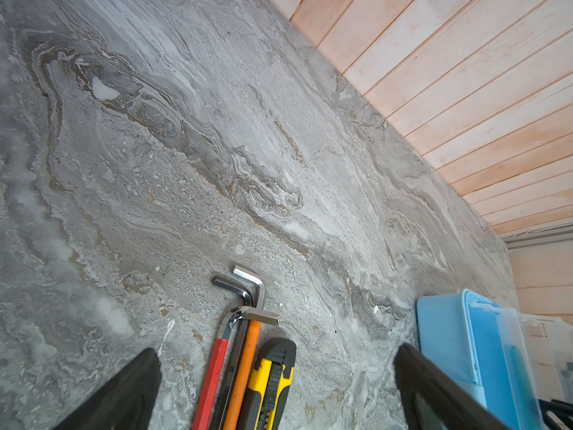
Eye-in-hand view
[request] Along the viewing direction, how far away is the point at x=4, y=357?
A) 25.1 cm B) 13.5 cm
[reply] B
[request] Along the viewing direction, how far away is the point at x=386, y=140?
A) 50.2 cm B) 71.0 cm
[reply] A
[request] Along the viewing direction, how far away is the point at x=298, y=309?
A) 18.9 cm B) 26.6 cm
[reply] B
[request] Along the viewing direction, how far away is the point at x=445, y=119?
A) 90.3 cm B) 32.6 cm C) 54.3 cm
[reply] C
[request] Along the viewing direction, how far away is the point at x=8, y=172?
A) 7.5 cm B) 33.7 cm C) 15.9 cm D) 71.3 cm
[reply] C
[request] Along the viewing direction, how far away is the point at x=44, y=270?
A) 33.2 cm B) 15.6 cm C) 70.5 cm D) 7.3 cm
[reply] B
